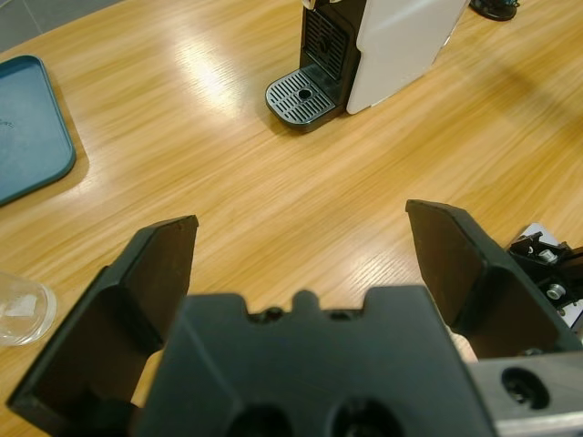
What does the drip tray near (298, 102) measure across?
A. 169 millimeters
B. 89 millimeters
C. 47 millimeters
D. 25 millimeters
B. 89 millimeters
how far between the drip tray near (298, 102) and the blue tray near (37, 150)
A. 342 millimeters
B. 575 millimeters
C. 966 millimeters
A. 342 millimeters
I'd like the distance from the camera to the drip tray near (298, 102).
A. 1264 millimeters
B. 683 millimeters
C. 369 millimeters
C. 369 millimeters
